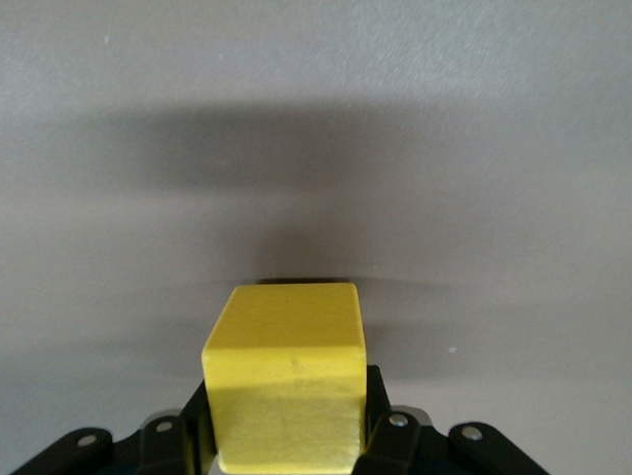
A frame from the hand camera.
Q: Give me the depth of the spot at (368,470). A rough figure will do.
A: 9 centimetres
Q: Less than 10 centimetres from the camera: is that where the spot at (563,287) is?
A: no
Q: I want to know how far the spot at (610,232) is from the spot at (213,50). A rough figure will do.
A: 16 centimetres
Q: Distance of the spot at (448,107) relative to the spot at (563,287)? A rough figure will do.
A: 9 centimetres
